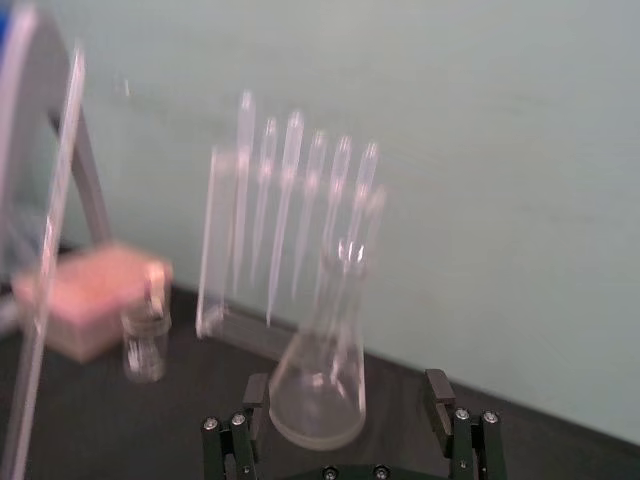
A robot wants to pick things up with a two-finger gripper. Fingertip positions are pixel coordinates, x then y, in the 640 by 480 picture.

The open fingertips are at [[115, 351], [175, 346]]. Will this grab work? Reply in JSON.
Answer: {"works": true}

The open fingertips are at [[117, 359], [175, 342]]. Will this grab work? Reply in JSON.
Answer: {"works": true}

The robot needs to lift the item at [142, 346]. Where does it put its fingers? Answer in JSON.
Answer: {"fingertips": [[109, 351], [181, 345]]}

